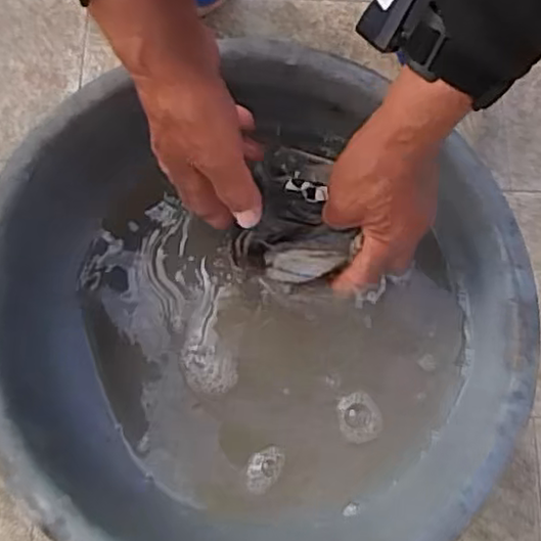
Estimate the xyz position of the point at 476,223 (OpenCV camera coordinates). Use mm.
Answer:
(160, -37, 518)

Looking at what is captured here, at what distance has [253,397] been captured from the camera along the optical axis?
515 millimetres

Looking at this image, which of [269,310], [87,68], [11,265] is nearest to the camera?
[11,265]

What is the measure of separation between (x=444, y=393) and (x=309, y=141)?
0.23 m

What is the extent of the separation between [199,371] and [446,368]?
18.4 centimetres

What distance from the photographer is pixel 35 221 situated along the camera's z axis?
46.6cm

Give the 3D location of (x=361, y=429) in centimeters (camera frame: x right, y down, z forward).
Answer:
(6.8, 11.6, 51.1)

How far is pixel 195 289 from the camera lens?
20.89 inches

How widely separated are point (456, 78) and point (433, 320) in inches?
8.06

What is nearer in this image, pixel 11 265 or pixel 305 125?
pixel 11 265

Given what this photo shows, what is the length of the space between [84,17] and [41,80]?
0.365ft

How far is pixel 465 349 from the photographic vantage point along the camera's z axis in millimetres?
514

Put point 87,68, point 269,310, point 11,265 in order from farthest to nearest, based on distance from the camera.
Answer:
point 87,68
point 269,310
point 11,265

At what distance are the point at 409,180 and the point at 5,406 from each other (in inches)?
11.13

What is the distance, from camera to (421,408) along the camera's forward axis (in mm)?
510

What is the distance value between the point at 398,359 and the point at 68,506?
0.25 metres

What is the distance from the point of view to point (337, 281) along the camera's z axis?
0.51 metres

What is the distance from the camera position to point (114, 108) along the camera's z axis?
1.602 feet

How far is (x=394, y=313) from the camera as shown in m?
0.52

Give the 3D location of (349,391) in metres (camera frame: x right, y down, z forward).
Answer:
(0.059, 0.089, 0.513)

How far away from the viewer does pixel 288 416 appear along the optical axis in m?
0.52

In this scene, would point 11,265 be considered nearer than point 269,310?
Yes
